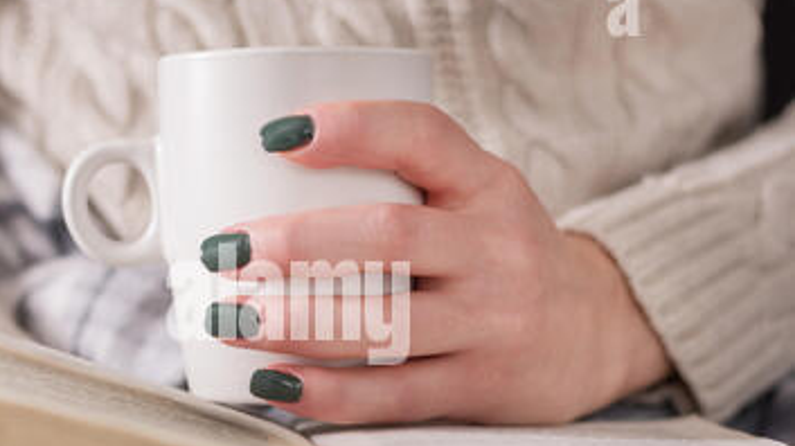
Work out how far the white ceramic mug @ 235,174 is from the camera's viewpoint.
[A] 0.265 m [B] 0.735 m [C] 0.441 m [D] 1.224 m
[C]
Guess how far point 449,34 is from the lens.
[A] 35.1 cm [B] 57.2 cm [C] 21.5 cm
[B]
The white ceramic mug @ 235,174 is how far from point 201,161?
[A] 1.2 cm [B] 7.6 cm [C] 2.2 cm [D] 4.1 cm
[A]
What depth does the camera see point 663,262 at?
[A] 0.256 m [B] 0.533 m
[B]
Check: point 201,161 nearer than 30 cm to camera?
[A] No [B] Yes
[A]
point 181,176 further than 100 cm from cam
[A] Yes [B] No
[B]
